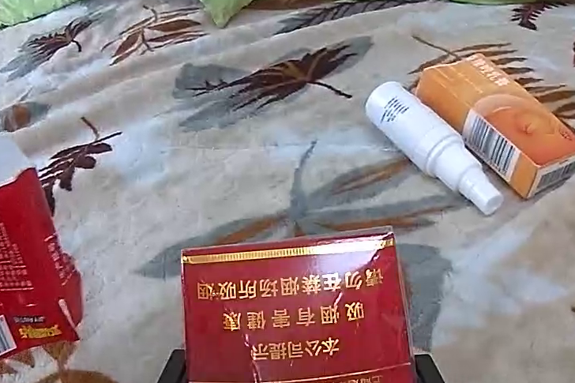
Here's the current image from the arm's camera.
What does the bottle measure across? About 1.1 in
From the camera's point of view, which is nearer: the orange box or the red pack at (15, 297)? The red pack
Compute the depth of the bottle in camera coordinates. About 9.9 in
